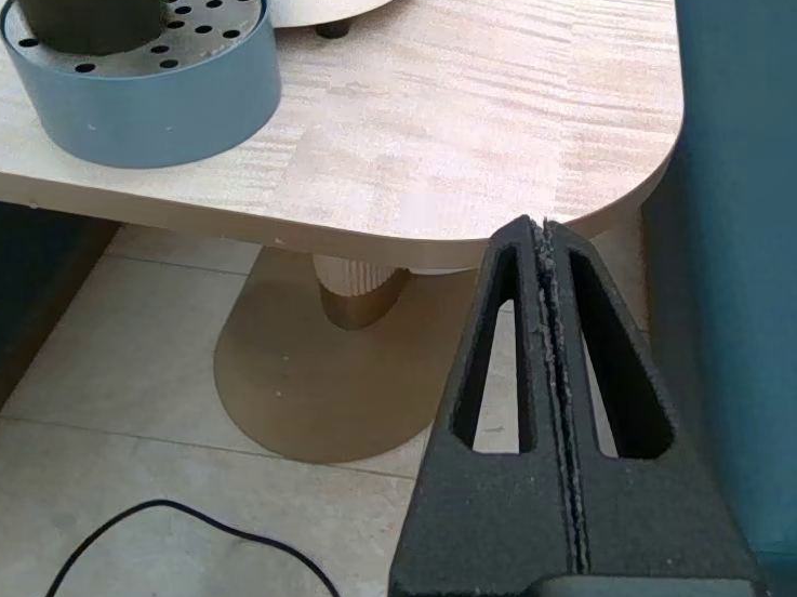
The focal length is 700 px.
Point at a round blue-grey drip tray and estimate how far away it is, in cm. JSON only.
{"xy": [155, 105], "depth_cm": 30.5}
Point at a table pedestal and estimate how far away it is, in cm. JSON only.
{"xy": [328, 388], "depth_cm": 109.4}
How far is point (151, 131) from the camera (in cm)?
31.2
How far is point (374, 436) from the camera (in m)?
1.049
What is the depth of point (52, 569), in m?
0.898
